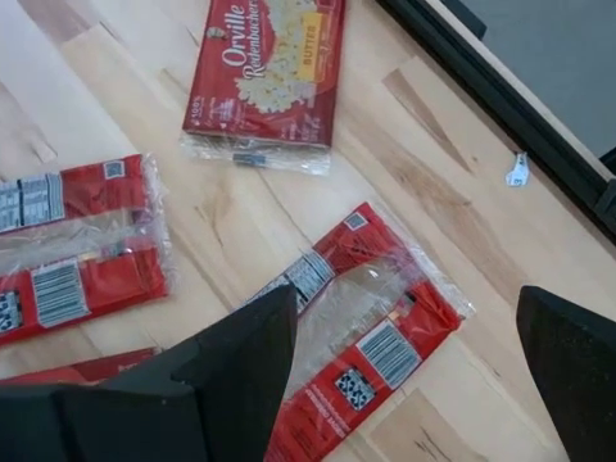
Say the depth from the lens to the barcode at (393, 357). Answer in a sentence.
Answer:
The depth is 26.6 cm.
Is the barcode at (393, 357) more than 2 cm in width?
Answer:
yes
